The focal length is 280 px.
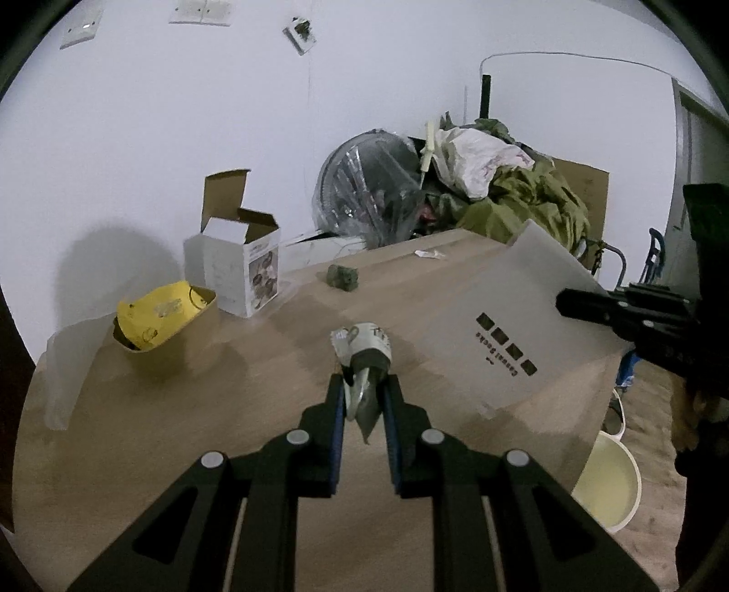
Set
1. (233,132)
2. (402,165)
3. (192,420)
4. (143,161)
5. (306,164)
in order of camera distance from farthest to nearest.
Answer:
(402,165)
(306,164)
(233,132)
(143,161)
(192,420)

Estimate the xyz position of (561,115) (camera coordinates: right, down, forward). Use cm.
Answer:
(138.9, -135.2, 118.8)

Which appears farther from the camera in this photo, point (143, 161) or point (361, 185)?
point (361, 185)

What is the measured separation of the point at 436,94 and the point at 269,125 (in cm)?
105.6

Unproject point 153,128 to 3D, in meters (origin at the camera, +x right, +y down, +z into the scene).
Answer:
(-0.432, -0.381, 0.368)

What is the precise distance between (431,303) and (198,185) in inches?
22.57

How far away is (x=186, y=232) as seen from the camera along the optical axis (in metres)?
0.546

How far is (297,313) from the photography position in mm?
436

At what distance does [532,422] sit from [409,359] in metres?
0.177

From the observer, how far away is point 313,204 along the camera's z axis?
0.835m

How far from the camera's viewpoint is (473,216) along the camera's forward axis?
834 mm

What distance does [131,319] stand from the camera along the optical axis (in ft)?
0.876

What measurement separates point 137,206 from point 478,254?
82.9cm

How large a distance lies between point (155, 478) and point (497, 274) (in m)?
0.352

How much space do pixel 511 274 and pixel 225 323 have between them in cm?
39.3

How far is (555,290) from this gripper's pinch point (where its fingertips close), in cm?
14.3

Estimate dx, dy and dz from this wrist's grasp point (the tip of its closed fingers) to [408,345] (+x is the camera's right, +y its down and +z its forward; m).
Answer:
(0.067, 0.013, 0.248)

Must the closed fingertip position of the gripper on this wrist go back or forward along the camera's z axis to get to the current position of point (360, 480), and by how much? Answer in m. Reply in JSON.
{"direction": "forward", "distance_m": 0.085}

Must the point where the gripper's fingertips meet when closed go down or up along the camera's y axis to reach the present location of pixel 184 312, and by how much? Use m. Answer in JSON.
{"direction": "up", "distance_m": 0.032}

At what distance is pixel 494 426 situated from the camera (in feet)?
0.856

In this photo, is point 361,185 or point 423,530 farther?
point 361,185

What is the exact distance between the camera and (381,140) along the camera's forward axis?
78.5 centimetres

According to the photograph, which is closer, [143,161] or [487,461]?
[487,461]

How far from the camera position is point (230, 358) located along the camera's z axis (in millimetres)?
341

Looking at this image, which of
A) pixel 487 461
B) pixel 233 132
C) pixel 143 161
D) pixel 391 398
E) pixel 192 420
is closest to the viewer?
pixel 487 461

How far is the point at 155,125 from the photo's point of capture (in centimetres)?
36.7

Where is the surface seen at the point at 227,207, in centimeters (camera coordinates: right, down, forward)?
(-21.1, -16.3, 38.8)
